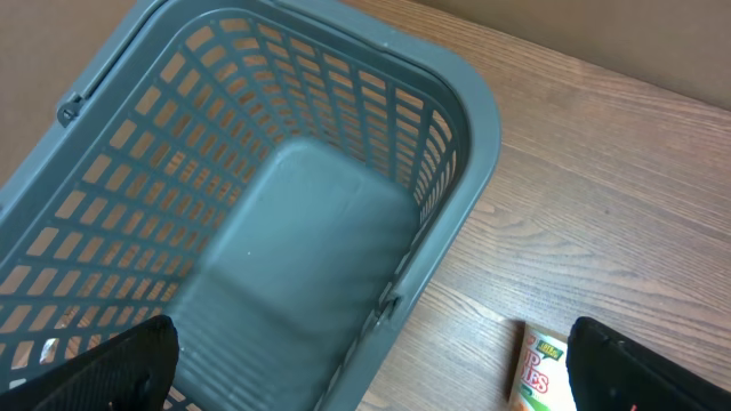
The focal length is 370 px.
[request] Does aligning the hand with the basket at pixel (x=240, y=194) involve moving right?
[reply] no
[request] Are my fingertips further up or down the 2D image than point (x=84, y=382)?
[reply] up
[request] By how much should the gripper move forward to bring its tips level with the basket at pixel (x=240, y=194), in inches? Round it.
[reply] 15 in
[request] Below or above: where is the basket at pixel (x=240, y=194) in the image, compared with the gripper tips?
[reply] above
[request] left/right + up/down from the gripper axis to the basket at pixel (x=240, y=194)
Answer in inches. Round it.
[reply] 7 in left and 5 in down
